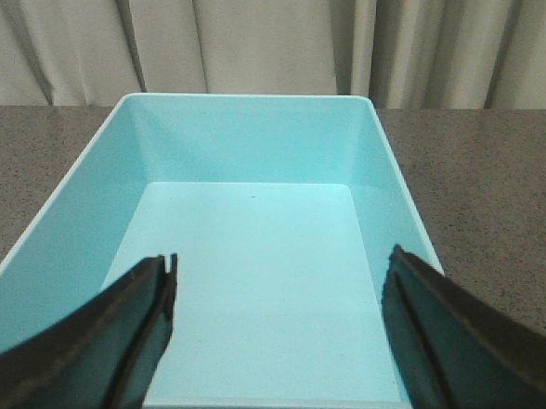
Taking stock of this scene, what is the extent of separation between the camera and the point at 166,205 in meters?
0.456

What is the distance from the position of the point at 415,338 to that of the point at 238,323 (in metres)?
0.258

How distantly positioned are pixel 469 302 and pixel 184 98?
385 millimetres

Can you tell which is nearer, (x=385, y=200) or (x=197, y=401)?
(x=197, y=401)

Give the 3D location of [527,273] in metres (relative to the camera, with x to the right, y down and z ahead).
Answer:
(0.215, 0.057, 0.389)

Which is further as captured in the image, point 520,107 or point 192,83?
point 520,107

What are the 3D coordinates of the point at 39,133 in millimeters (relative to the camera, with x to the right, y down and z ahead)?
(-296, -91, 580)

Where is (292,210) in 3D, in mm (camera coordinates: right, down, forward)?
(19, 5, 450)

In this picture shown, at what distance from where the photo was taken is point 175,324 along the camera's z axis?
34.1cm

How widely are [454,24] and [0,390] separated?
680 millimetres

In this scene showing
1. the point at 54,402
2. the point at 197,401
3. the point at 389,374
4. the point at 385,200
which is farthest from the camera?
the point at 385,200

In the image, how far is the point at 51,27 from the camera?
0.576 metres

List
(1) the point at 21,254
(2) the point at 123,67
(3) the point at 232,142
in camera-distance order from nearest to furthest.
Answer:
(1) the point at 21,254, (3) the point at 232,142, (2) the point at 123,67

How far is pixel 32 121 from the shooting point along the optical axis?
60.5 cm

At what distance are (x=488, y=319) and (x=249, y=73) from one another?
23.01 inches

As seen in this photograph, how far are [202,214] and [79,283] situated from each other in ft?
0.457

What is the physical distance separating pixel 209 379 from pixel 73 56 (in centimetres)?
47.7

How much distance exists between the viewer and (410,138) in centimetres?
58.3

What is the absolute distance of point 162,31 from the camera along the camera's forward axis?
0.565 meters

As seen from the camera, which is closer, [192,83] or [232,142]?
[232,142]

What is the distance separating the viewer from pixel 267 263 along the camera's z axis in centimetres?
38.9

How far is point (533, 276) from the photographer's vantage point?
1.264 ft

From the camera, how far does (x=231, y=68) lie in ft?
2.039
